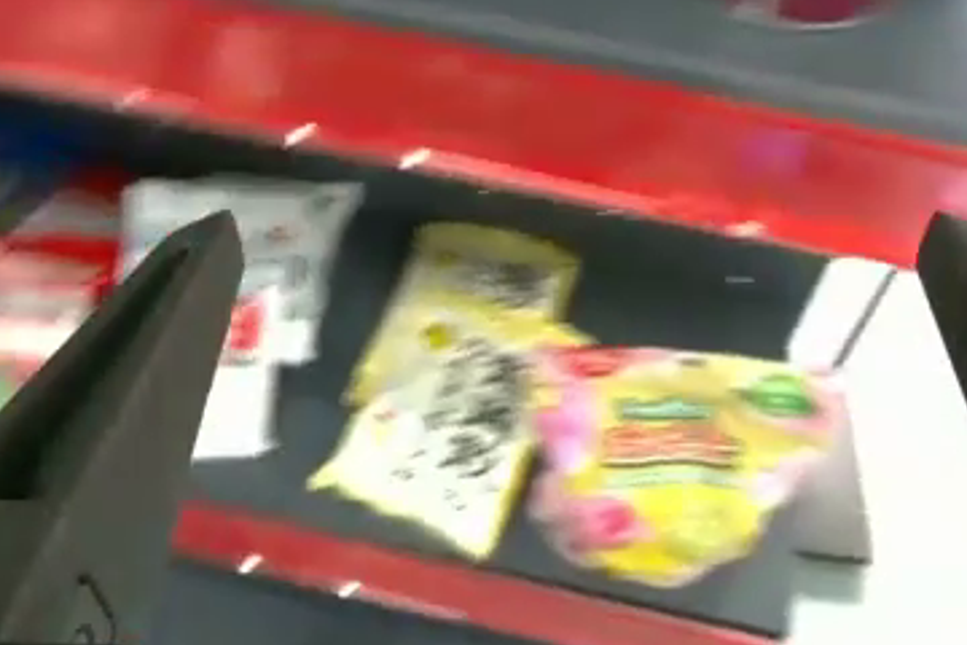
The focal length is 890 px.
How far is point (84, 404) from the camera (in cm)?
9.0
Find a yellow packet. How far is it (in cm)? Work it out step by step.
Location: (686, 436)
Endpoints: (546, 462), (804, 473)
Size in the image = √((804 - 546)² + (473 - 462)²) = 258 px
Real size ≈ 15.5 cm
Depth = focal length × real size / size in the image = 890 × 15.5 / 258 = 53.5 cm
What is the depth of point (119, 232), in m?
0.719
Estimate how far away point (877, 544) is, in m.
1.254
